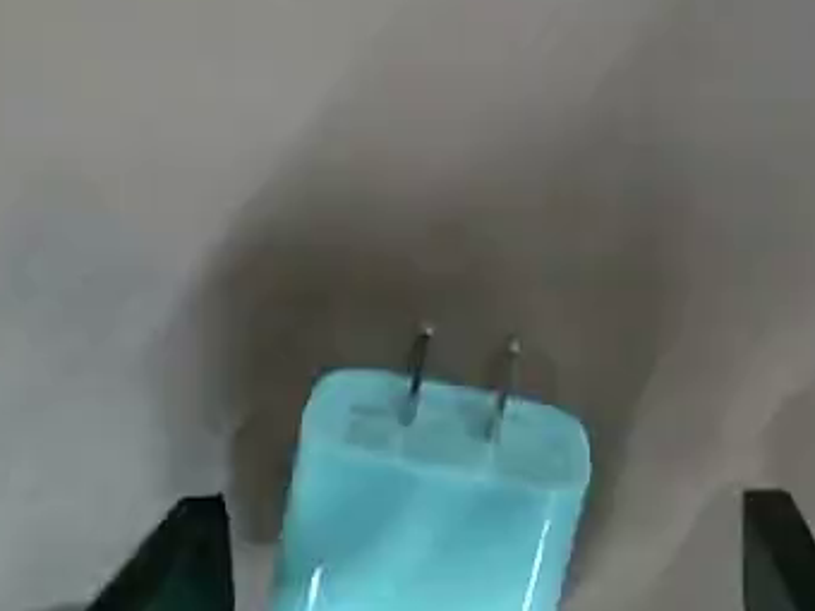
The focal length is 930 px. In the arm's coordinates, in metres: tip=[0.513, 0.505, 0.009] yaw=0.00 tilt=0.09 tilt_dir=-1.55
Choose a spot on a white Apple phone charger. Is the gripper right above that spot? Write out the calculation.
White Apple phone charger: pixel (425, 547)
Going straight down, the gripper lands at: (494, 503)
Offset right in the picture ~ -0.007 m
Offset up in the picture ~ 0.010 m, after correcting for the viewing angle (in raw pixels, the point is below the landing spot)
Picture right, in the arm's axes = (cos(yaw), sin(yaw)) = (cos(0.00), sin(0.00)) = (1.000, 0.000)
Picture up, in the arm's axes = (-sin(yaw), cos(yaw)) = (0.000, 1.000)
Move = offset right * picture right + offset up * picture up = -0.007 * (1.000, 0.000) + 0.010 * (0.000, 1.000) = (-0.007, 0.010) m
Goal = tip + move = (0.513, 0.505) + (-0.007, 0.010) = (0.506, 0.515) m
Distance to move = sqrt((-0.007)**2 + 0.010**2) = 0.012 m
Lined up (within 0.02 m)? 0.012 < 0.02, so yes
